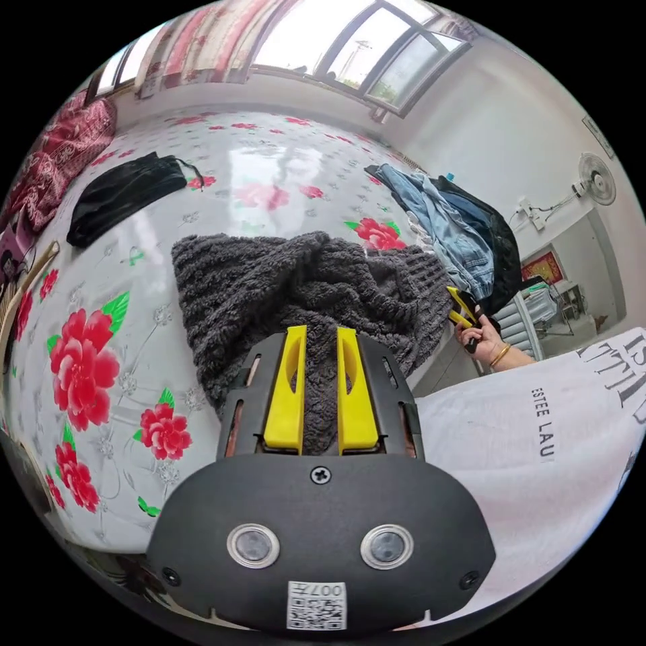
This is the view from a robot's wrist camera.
what depth is the spot at pixel <467, 288> at
637 millimetres.
Does the camera see the spot at pixel <400, 187> from a shorter distance than the spot at pixel <387, 427>?
Nope.
how far behind the spot at pixel <175, 373>, depth-wise, is the spot at pixel <431, 175>?
1314 millimetres.
